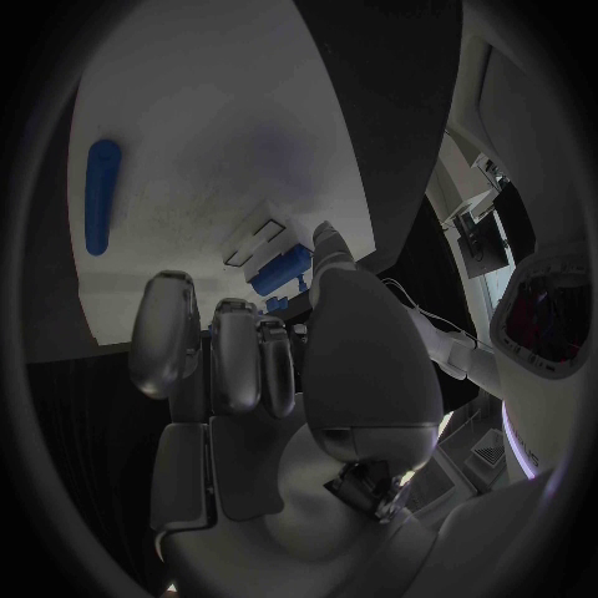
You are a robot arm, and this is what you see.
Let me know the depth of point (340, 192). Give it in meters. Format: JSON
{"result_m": 0.130}
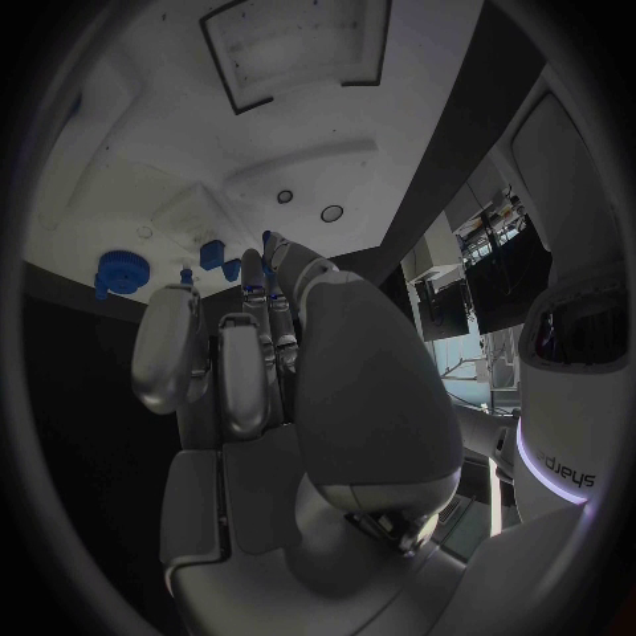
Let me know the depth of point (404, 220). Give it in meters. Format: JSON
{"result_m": 0.209}
